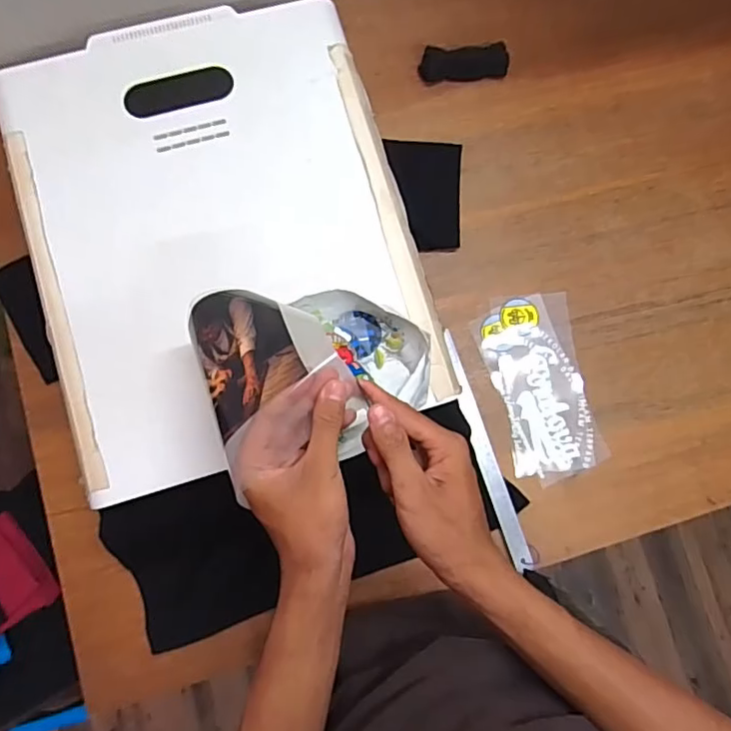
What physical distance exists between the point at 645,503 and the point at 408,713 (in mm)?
549

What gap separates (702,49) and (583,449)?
2.210ft

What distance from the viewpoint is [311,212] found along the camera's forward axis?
635 mm

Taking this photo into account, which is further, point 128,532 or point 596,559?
point 596,559

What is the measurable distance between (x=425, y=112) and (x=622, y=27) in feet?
1.179

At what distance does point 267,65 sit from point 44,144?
0.858 feet

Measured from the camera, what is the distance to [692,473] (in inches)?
30.29

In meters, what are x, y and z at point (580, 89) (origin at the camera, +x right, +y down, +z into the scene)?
(0.333, -0.427, 0.870)

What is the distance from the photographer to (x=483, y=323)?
0.791 metres

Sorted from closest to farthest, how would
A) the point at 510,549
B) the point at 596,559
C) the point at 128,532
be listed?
the point at 128,532 < the point at 510,549 < the point at 596,559

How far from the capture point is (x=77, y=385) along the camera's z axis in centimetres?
58.9

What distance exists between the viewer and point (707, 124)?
86.0cm

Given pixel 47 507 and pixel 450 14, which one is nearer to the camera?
pixel 47 507

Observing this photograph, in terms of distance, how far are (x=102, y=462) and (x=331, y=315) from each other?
11.10 inches

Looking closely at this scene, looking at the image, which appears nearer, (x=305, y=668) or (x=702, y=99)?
(x=305, y=668)

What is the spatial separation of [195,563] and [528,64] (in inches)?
33.92

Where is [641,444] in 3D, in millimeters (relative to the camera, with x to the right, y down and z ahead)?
(379, 109, 772)

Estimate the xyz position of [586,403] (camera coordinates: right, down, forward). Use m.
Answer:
(0.304, 0.053, 0.774)

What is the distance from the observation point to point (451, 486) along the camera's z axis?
372mm

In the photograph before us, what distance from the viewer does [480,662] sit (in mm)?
376

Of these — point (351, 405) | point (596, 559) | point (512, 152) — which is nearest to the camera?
point (351, 405)

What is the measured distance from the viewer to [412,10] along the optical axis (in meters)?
0.882

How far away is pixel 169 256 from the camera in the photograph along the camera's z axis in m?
0.605
